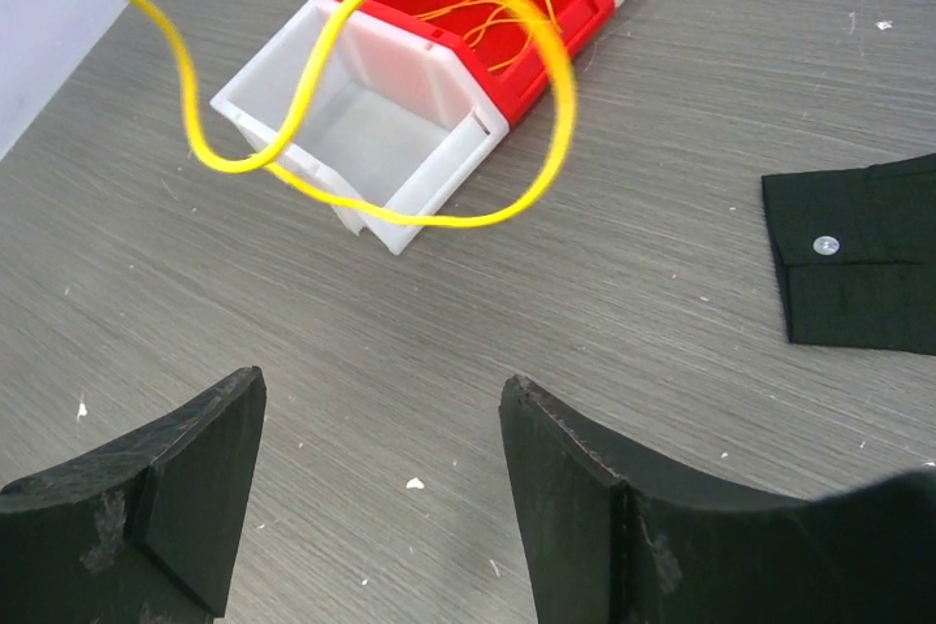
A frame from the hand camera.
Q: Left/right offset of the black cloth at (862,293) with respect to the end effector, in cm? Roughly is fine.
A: Right by 26 cm
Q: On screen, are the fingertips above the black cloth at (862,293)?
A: No
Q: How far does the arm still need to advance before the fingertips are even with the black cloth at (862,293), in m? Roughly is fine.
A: 0.12 m
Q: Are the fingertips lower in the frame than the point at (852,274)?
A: Yes
